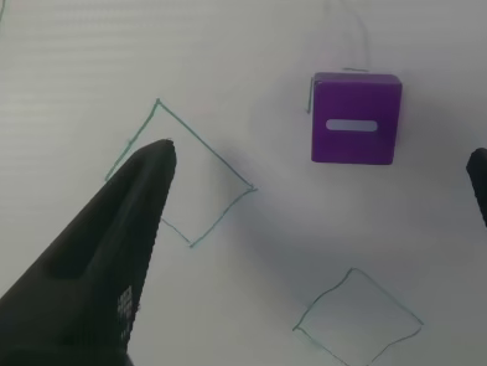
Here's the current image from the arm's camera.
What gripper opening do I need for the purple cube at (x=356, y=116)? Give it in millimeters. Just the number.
28
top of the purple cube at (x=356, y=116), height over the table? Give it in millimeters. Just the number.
16
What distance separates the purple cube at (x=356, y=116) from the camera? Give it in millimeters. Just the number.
138
